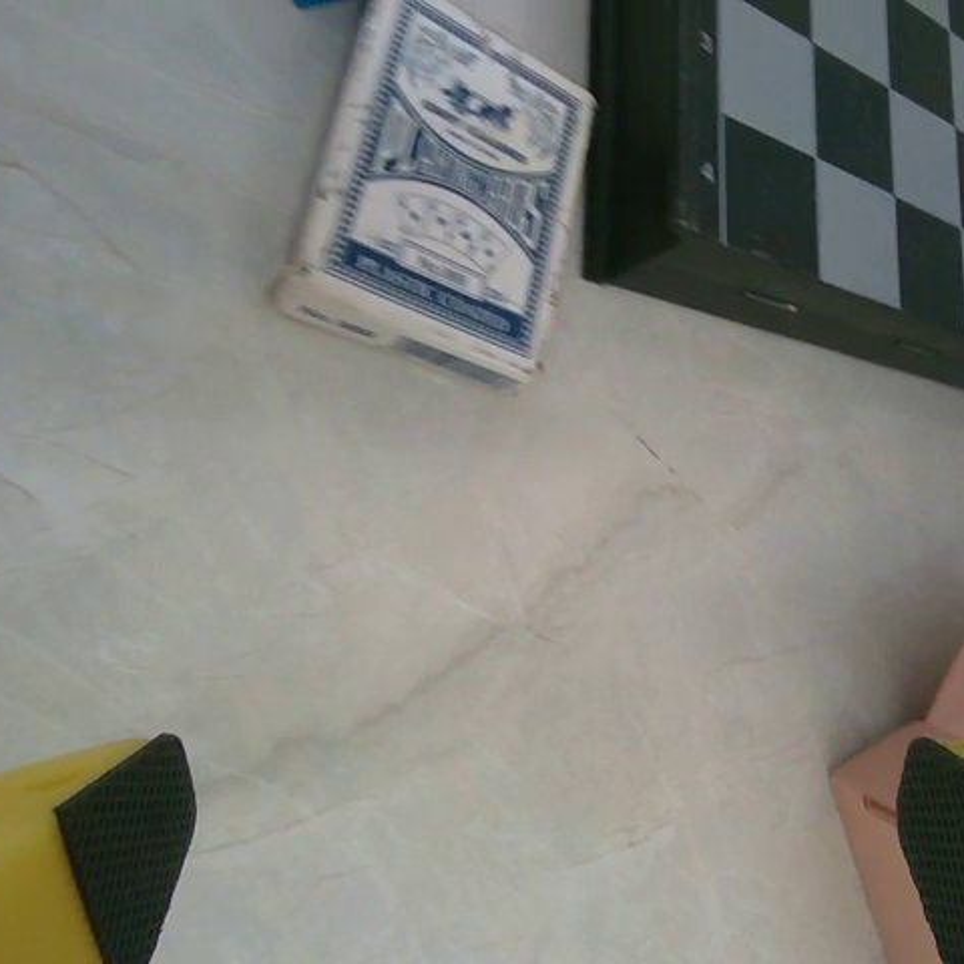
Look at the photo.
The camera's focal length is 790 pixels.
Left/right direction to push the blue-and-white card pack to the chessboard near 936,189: right.
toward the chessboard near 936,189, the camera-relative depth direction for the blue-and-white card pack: farther
